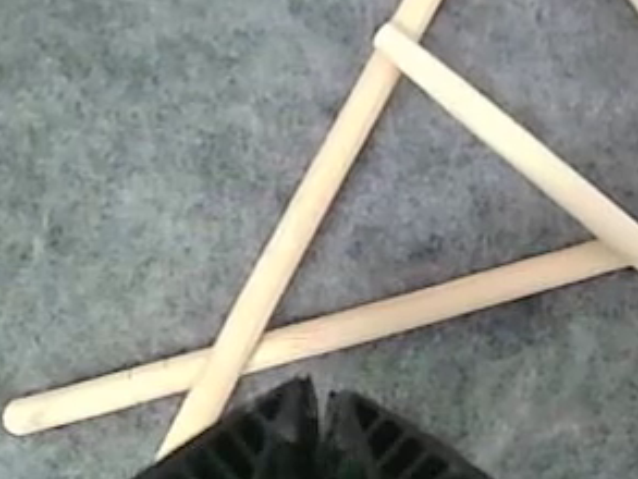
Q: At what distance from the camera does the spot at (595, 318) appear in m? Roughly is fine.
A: 0.16m
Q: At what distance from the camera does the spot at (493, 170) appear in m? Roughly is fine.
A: 0.16m
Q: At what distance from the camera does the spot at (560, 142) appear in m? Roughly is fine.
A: 0.17m
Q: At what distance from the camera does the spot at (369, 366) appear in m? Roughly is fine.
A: 0.16m
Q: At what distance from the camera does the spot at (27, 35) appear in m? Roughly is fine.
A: 0.17m
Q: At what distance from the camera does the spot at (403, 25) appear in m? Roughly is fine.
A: 0.17m
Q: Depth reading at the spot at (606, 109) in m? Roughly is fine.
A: 0.17m
